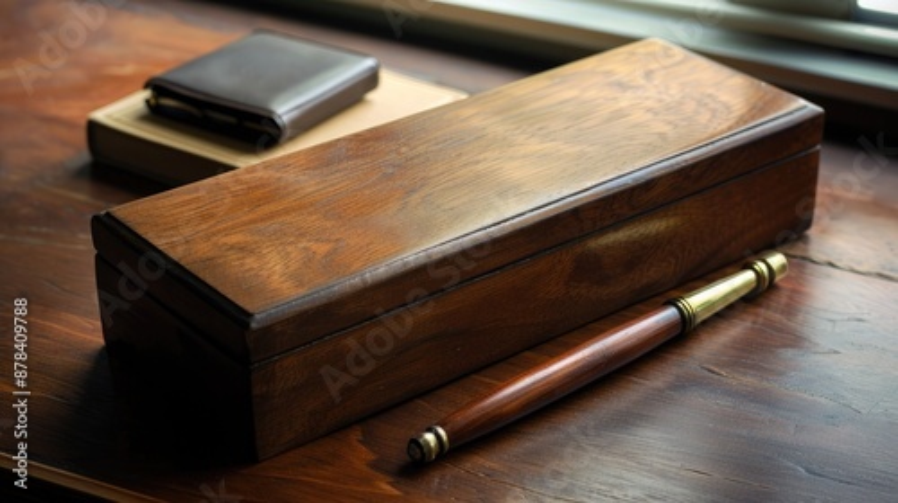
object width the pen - 11mm
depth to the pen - 651mm
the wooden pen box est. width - 78mm
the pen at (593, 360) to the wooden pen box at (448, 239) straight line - 59mm
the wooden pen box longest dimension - 227mm
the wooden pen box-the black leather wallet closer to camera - the wooden pen box
